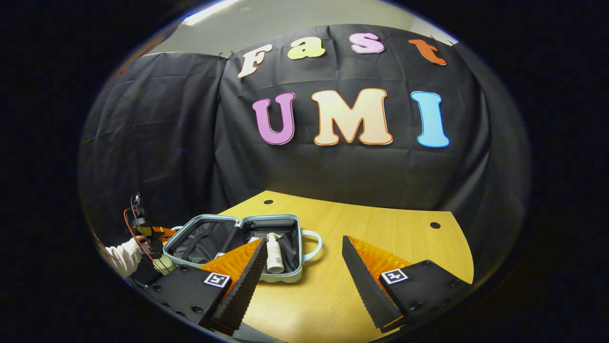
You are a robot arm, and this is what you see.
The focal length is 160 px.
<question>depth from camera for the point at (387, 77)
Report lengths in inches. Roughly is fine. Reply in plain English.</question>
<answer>Approximately 21 inches.</answer>
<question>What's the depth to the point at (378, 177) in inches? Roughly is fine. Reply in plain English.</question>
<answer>25 inches.</answer>
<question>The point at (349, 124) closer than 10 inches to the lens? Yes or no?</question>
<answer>No.</answer>
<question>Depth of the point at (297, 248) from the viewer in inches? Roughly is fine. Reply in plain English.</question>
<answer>Its depth is about 16 inches.</answer>
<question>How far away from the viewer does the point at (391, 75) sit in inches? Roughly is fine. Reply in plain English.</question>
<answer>20 inches from the camera.</answer>
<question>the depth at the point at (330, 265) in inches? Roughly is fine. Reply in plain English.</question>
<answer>Roughly 15 inches.</answer>
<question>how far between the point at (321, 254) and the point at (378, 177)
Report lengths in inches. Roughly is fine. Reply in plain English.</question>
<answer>Best guess: 18 inches.</answer>
